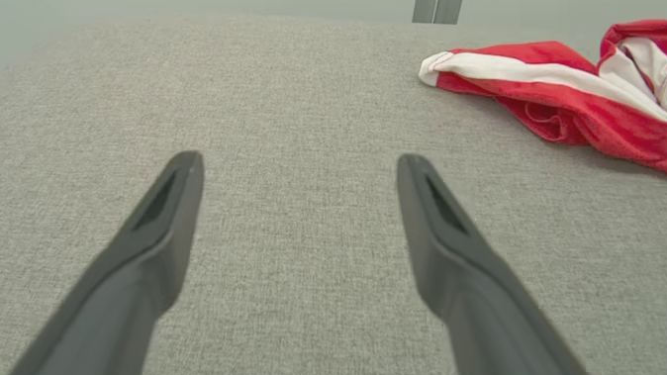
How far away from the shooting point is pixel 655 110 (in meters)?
0.272

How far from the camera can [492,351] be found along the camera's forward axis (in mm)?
71

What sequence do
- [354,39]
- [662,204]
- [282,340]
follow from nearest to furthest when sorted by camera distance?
[282,340] → [662,204] → [354,39]

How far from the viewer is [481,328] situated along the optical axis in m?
0.074

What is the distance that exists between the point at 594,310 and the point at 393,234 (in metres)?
0.091

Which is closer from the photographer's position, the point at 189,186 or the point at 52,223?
the point at 189,186

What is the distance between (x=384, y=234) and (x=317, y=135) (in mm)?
86

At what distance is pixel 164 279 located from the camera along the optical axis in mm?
81

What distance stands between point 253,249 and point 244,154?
0.231 feet

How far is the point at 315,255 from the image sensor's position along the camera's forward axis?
0.759 feet

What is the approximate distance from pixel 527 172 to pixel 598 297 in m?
0.080

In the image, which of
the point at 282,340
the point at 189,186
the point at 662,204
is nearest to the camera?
the point at 189,186

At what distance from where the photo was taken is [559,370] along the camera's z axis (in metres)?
0.067

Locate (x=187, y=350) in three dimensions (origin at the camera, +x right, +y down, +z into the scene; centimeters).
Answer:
(-5.9, 6.6, 19.5)

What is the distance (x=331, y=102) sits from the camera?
0.328m

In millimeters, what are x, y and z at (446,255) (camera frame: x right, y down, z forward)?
(18, 11, 82)

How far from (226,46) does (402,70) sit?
0.149 m

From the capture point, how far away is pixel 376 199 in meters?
0.261

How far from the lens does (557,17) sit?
0.772 meters

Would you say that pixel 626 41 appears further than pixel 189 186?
Yes

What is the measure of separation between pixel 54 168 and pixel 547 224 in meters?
0.271

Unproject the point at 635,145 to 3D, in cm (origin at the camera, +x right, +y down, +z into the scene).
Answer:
(16.7, -2.4, 28.1)
